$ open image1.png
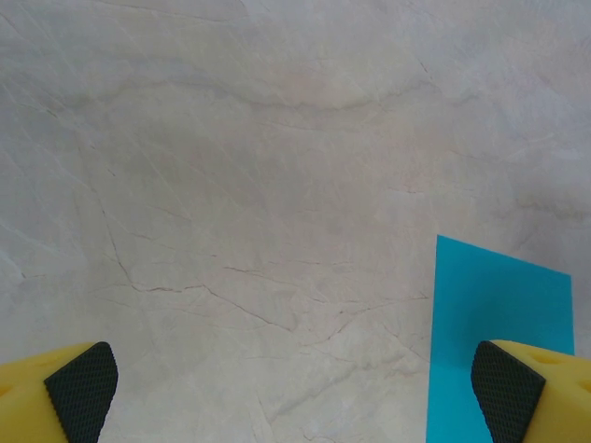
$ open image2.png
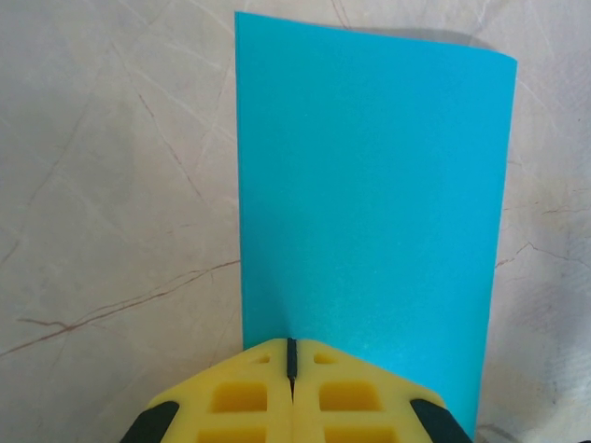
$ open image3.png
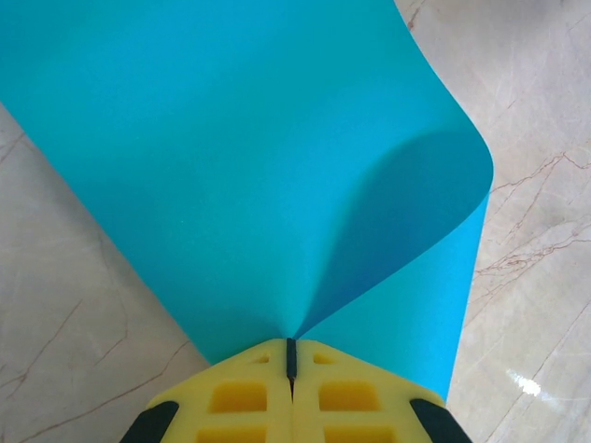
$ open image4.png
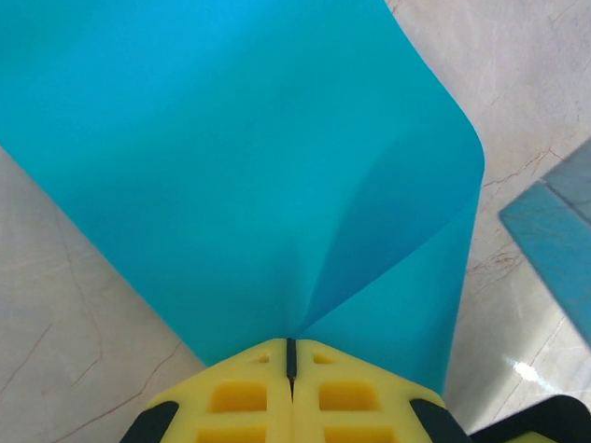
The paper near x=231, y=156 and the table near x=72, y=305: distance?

Around 4.4 centimetres, point to point.

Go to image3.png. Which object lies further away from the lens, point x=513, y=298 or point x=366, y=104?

That would be point x=513, y=298.

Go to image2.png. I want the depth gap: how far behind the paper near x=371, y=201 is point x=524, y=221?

Looks like 5.1 centimetres.

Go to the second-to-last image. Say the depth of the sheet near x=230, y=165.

8.2 centimetres or so.

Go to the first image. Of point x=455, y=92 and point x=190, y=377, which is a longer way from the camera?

That would be point x=455, y=92.

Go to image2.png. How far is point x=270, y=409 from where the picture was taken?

6.0 centimetres from the camera.

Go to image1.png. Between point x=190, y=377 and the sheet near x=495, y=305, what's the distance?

Around 25.4 centimetres, point to point.

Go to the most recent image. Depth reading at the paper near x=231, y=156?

8.1 centimetres or so.

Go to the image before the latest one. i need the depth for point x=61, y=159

6.8 centimetres or so.

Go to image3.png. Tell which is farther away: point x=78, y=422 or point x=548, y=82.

Point x=548, y=82 is further.

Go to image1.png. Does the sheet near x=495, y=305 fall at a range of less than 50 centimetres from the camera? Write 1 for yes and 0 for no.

1

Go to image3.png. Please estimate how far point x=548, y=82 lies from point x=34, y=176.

16.6 centimetres or so.

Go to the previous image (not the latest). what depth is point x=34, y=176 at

Roughly 6.7 centimetres.

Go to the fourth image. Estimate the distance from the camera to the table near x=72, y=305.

About 7.2 centimetres from the camera.

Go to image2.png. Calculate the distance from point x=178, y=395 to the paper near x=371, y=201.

The distance is about 6.7 centimetres.

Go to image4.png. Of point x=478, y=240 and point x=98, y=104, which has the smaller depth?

Point x=98, y=104, it seems.

